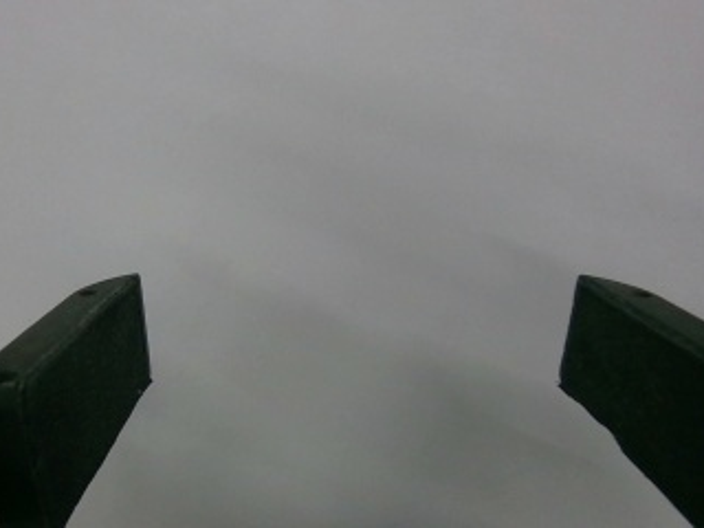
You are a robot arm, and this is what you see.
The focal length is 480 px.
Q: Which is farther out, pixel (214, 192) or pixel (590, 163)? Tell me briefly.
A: The farther one is pixel (590, 163).
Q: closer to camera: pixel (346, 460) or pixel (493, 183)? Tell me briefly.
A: That would be pixel (346, 460).
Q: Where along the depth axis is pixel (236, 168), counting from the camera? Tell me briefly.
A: The camera is 140 millimeters from pixel (236, 168).
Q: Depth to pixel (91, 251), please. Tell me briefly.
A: Somewhere near 123 millimeters.
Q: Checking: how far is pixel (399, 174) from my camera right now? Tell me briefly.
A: About 147 millimeters from the camera.
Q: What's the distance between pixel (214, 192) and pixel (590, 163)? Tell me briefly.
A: It's about 119 millimeters.
